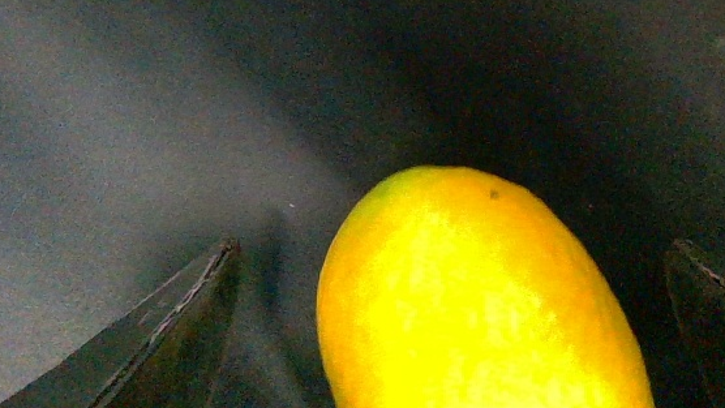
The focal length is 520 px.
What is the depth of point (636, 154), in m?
0.140
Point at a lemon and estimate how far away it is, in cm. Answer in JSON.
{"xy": [475, 330], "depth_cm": 7.4}
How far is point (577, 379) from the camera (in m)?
0.074
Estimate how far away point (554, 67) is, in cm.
14.0
